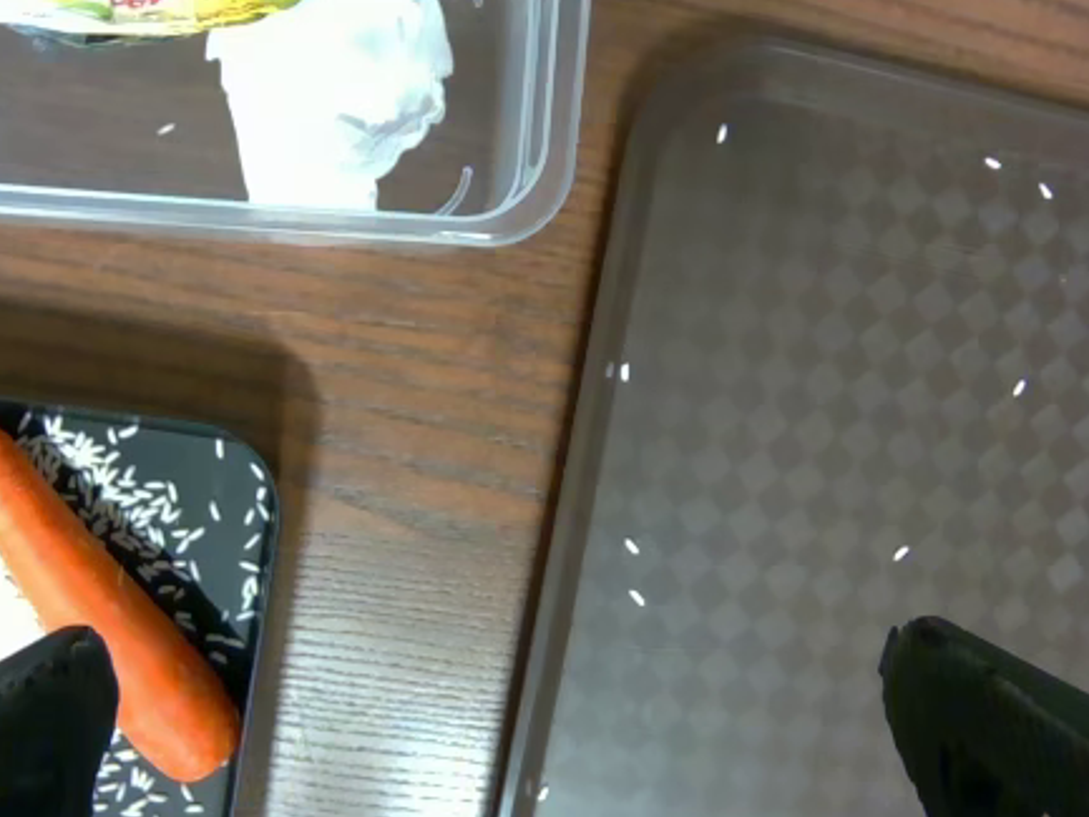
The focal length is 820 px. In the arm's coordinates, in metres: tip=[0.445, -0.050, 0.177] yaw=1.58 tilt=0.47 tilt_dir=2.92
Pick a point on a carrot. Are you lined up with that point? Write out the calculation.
Carrot: pixel (179, 715)
Spot straight below the gripper: (434, 473)
Error right in the image ≈ -0.078 m
Error up in the image ≈ -0.070 m
Image right, in the arm's axes = (cos(yaw), sin(yaw)) = (cos(1.58), sin(1.58)) = (-0.009, 1.000)
Image up, in the arm's axes = (-sin(yaw), cos(yaw)) = (-1.000, -0.009)
Move = error right · image right + error up · image up = -0.078 · (-0.009, 1.000) + (-0.070) · (-1.000, -0.009) = (0.071, -0.077) m
New position = tip + move = (0.445, -0.050) + (0.071, -0.077) = (0.516, -0.127) m
Distance to move = √(0.071² + (-0.077)²) = 0.105 m
Lined up (within 0.02 m)? 0.105 ≥ 0.02, so no
